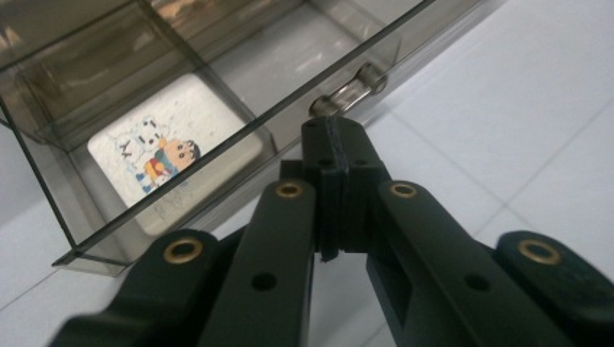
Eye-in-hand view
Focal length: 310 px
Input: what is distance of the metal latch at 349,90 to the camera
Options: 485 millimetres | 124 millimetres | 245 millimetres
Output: 124 millimetres
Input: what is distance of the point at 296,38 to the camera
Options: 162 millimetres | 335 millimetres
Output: 162 millimetres
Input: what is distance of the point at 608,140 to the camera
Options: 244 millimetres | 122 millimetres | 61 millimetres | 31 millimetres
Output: 122 millimetres
